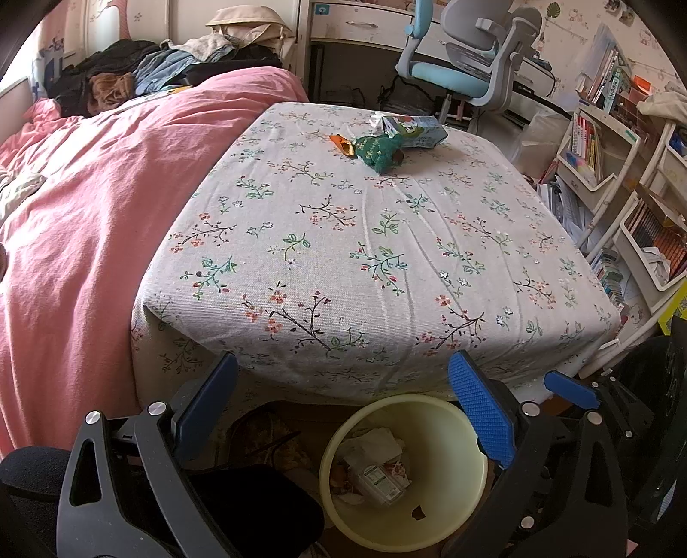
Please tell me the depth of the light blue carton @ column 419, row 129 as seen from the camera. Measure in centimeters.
31.2cm
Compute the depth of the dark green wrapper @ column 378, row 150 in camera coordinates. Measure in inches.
11.4in
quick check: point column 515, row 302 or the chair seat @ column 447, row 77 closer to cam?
point column 515, row 302
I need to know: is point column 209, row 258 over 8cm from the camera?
yep
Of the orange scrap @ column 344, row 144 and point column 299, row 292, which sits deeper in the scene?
the orange scrap @ column 344, row 144
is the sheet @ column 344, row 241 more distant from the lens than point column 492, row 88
nope
